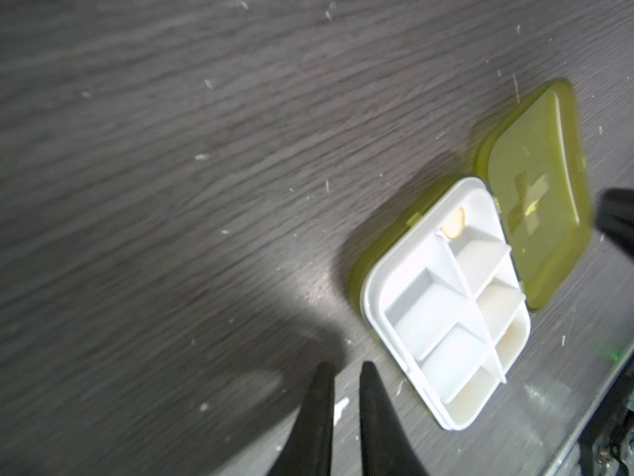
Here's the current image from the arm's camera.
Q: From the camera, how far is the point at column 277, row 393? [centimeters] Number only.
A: 9.1
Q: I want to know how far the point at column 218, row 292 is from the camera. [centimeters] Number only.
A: 7.8
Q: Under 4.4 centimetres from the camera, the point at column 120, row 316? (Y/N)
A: N
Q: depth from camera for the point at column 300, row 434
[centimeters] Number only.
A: 6.6
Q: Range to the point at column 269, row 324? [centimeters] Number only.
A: 8.6
